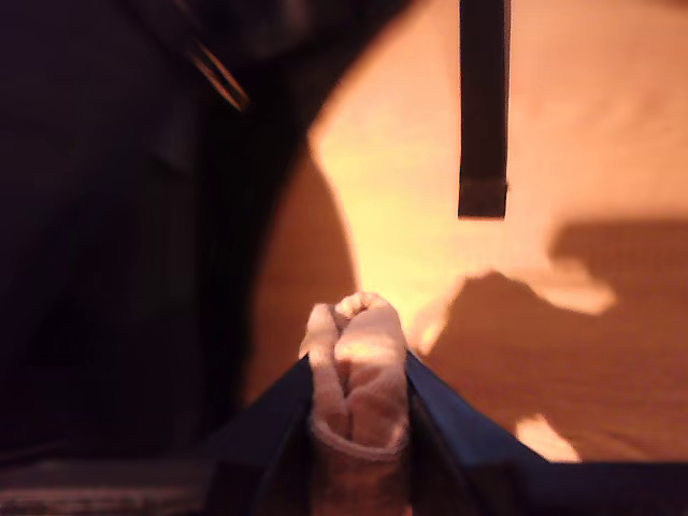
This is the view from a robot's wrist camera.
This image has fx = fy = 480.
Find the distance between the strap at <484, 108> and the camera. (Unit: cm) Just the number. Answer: 30.4
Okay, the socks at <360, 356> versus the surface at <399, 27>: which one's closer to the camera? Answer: socks at <360, 356>
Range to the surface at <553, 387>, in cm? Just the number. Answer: 26.6
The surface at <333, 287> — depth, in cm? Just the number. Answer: 30.2
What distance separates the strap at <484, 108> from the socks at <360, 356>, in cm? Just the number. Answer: 24.0
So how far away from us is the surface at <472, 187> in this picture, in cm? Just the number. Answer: 29.7
